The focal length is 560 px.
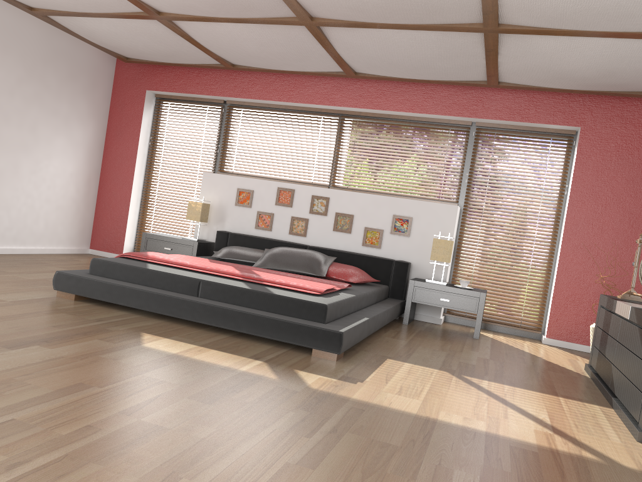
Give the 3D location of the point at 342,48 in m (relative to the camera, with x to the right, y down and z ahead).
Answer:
(0.18, -1.69, 4.89)

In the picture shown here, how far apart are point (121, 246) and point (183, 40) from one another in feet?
8.97

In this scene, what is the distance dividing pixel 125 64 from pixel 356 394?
5.70 meters

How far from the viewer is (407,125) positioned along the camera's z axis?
600cm

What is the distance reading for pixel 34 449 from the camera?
5.53 ft

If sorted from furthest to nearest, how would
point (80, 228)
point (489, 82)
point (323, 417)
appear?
point (80, 228) > point (489, 82) > point (323, 417)

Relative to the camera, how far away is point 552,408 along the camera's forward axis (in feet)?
10.0

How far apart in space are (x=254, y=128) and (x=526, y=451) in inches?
200

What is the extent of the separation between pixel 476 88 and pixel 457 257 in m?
1.73

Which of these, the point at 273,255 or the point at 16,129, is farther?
the point at 16,129

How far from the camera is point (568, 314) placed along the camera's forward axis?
5.30m

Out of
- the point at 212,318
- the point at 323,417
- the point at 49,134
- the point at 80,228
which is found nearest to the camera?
the point at 323,417

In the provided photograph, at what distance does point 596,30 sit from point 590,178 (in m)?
1.90

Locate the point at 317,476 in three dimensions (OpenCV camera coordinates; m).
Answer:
(-0.01, 0.76, 1.80)

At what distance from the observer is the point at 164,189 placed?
6.87m

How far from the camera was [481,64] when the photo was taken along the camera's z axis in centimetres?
474

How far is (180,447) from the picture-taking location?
1.86m

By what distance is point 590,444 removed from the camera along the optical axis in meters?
2.55

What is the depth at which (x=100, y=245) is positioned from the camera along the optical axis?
6947 millimetres

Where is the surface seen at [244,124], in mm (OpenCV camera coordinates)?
(-918, -1389, 6642)

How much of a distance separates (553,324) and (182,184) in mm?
4497

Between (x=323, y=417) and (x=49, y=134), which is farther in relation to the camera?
(x=49, y=134)

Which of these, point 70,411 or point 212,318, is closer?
point 70,411
